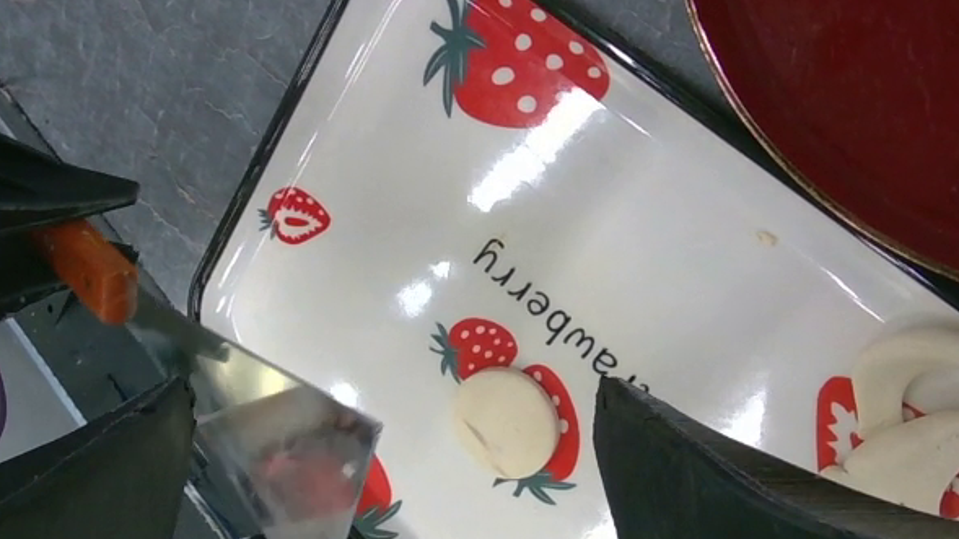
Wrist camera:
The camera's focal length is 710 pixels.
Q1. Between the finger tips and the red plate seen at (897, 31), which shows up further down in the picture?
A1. the finger tips

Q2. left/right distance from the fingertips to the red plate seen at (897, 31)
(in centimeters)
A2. 16.3 to the right

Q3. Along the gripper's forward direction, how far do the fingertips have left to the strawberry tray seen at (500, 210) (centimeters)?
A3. 15.1

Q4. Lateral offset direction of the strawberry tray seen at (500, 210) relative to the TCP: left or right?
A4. right

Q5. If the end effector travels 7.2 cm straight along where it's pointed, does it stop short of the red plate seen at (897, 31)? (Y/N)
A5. Y

